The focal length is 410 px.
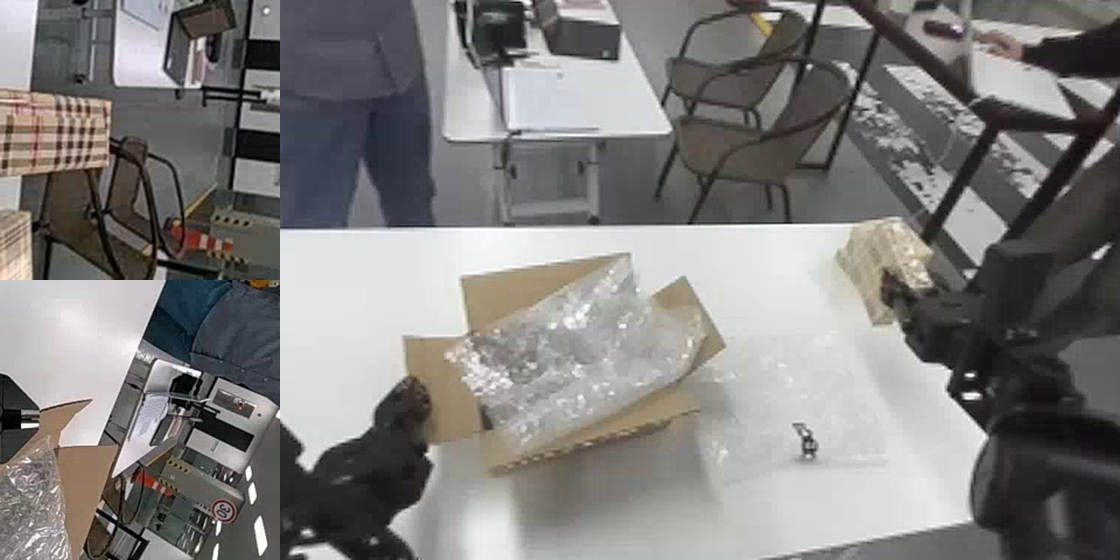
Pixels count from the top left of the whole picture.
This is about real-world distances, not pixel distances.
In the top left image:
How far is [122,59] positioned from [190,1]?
74.2 cm

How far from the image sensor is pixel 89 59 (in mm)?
2332

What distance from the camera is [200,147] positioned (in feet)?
20.924

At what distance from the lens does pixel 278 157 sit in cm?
940.5

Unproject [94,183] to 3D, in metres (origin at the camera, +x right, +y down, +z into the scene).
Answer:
(-0.141, 0.134, 1.283)

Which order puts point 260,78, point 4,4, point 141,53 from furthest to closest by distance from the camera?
point 260,78
point 141,53
point 4,4

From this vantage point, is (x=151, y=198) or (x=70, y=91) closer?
(x=151, y=198)

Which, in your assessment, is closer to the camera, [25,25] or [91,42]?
[25,25]

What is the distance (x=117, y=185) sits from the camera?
1981 mm

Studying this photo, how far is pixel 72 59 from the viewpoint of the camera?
2.300m

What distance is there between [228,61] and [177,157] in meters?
4.220

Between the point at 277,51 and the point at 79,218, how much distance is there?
8608 mm

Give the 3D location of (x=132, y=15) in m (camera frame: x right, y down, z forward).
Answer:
(-0.022, -0.358, 1.163)

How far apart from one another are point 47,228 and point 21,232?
1.097 meters

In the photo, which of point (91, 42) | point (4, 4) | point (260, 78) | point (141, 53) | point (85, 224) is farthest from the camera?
point (260, 78)

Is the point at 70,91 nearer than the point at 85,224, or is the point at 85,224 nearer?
the point at 85,224

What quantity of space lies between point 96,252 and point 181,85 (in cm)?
78.8

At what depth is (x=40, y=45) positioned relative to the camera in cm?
198.7

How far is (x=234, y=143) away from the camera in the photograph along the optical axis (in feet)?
31.111

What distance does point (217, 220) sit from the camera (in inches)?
311.37

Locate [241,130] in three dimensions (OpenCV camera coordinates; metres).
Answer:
(2.394, -0.230, 9.641)

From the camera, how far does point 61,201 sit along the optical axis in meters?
1.545

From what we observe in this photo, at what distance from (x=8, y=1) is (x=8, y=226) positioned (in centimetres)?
28.0
